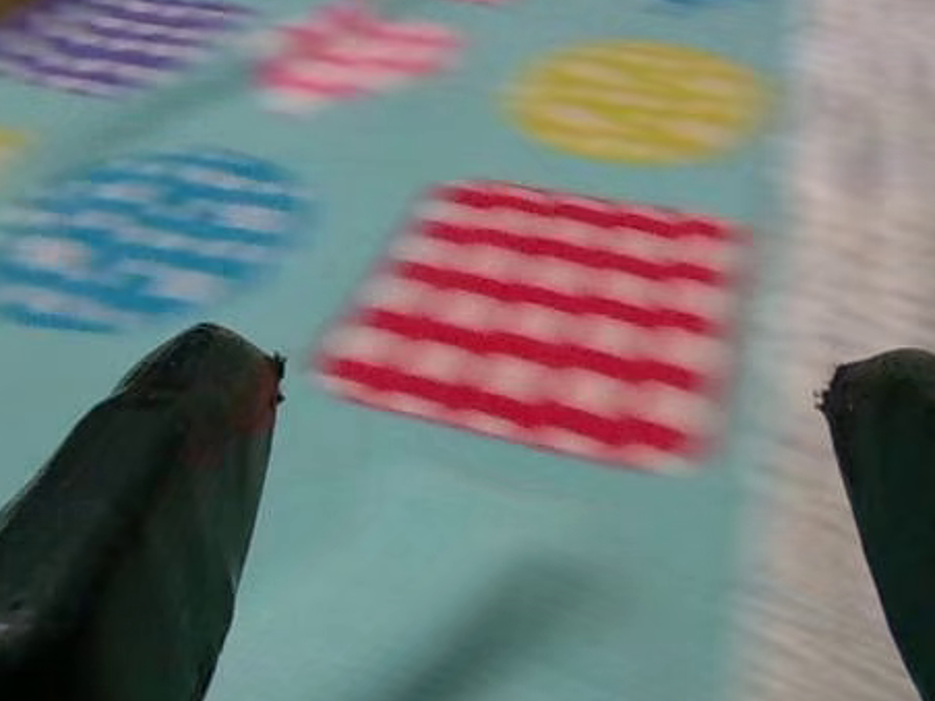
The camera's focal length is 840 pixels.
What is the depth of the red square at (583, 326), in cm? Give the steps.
Actual span ≈ 13.2 cm
Edge pixels: (362, 290), (731, 351)
Apparent span = √((731 - 362)² + (351 - 290)²) = 374 px
Distance from the camera = focal length × actual span / apparent span = 840 × 13.2 / 374 = 29.6 cm
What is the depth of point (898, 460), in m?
0.086
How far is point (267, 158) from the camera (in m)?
0.382
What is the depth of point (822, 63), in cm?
46.5
